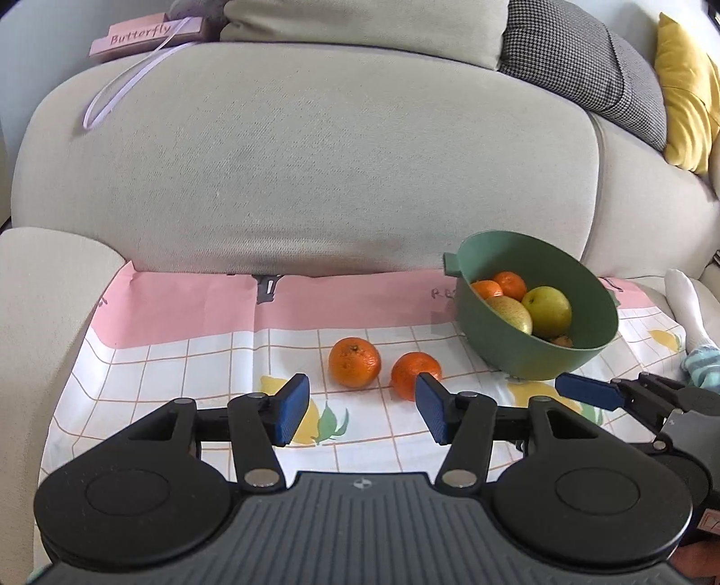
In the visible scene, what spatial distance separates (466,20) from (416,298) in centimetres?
41.3

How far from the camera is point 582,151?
0.44m

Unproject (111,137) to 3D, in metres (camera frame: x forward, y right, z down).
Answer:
(0.297, -0.316, -0.204)

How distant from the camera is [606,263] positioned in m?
0.55

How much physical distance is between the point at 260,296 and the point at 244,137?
18.9 cm

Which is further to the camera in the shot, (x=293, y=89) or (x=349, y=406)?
(x=293, y=89)

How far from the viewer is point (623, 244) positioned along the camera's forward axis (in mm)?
529

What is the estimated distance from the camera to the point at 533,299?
348mm

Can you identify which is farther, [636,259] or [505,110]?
[636,259]

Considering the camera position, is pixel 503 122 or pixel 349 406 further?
pixel 503 122

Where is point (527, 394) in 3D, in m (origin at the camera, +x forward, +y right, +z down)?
(0.303, 0.167, 0.097)

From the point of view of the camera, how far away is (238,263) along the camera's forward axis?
1.341ft

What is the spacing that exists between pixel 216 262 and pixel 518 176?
1.434 ft

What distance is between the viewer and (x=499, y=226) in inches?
17.92

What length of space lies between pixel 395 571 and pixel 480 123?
1.570ft

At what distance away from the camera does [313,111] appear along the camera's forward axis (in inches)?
13.76

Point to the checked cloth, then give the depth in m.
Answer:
(180,369), 0.284 m

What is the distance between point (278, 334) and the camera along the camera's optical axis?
12.70 inches
